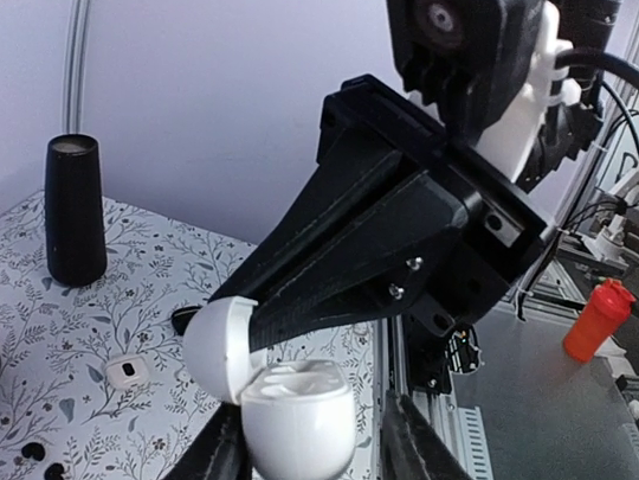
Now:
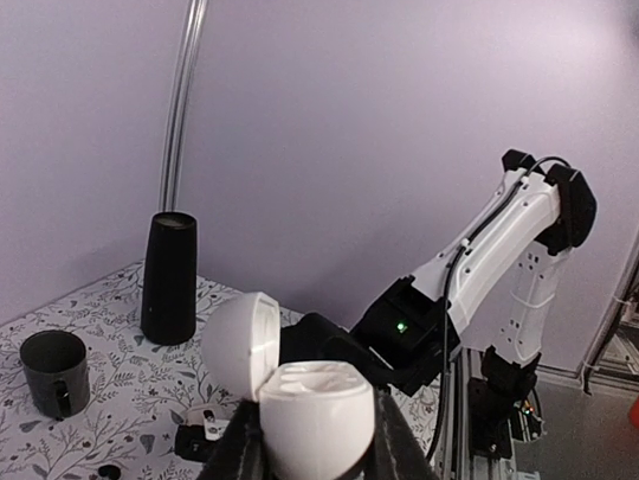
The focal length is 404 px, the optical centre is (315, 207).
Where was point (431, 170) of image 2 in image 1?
hidden
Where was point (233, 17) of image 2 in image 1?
out of view
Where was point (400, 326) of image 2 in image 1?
hidden
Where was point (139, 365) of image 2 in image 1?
[49, 314]
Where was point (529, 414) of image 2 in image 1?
[466, 343]
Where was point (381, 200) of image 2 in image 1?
[307, 110]
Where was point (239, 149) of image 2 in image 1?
[148, 55]
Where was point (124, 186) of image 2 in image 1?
[22, 106]
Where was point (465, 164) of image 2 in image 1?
hidden
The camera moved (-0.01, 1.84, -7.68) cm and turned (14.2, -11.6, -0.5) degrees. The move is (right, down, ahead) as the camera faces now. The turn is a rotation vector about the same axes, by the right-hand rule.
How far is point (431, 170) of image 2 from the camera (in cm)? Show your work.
Match in image 1: hidden, so can't triangulate
Estimated depth ~ 74.0 cm
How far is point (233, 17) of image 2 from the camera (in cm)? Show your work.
Match in image 1: out of view, so can't triangulate
Estimated depth ~ 80.6 cm
